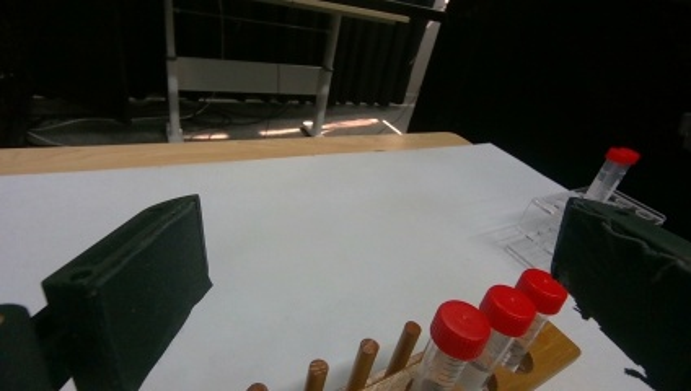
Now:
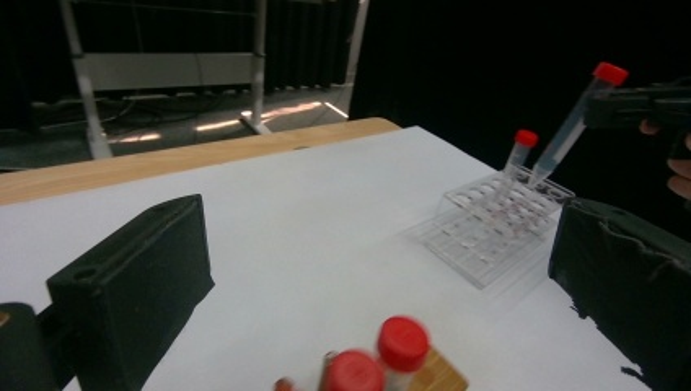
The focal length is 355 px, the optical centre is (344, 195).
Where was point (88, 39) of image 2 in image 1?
[181, 45]
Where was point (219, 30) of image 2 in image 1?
[292, 44]
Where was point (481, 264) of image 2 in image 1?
hidden
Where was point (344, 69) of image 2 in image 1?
[404, 89]
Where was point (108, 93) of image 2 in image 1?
[189, 94]
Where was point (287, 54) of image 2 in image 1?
[351, 71]
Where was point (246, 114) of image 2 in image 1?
[308, 124]
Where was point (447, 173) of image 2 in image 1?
[522, 189]
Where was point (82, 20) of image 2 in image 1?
[177, 28]
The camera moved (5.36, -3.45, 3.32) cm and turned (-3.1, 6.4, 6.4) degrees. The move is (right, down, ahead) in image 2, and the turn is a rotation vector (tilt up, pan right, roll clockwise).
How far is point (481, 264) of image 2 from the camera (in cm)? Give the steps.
In image 1: hidden, so can't triangulate
Estimated depth ≈ 38.9 cm
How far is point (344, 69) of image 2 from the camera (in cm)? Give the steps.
In image 1: (404, 89)
Lens distortion: small
Corrected for the turn = (404, 89) rotated by (3.1, -6.4, -6.4) degrees = (351, 65)
Disparity in x = 351 − 344 = 7 px, too small to triangulate
Estimated depth ≈ 272.8 cm
